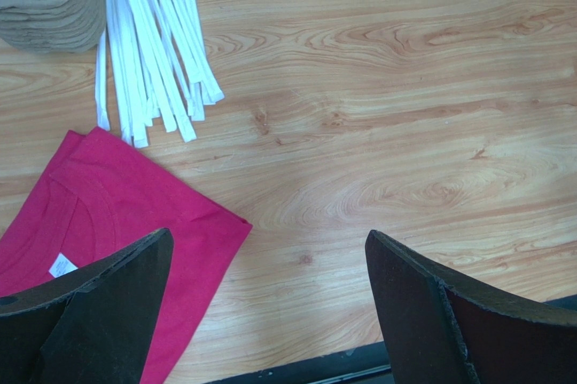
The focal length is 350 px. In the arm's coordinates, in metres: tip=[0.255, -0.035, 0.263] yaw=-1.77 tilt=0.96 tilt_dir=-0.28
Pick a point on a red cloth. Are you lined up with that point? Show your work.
Red cloth: pixel (105, 198)
Where the gripper would land if lowered vertically: (245, 229)
Offset right in the image ≈ -0.148 m
Offset up in the image ≈ 0.032 m
Image right, in the arm's axes = (cos(yaw), sin(yaw)) = (cos(-1.77), sin(-1.77)) = (-0.198, -0.980)
Image up, in the arm's axes = (-sin(yaw), cos(yaw)) = (0.980, -0.198)
Move = offset right × image right + offset up × image up = -0.148 × (-0.198, -0.980) + 0.032 × (0.980, -0.198) = (0.061, 0.139) m
Target = tip + move = (0.255, -0.035) + (0.061, 0.139) = (0.316, 0.104) m
Length of the move = √(0.061² + 0.139²) = 0.152 m
Lined up (within 0.02 m)? 0.152 ≥ 0.02, so no
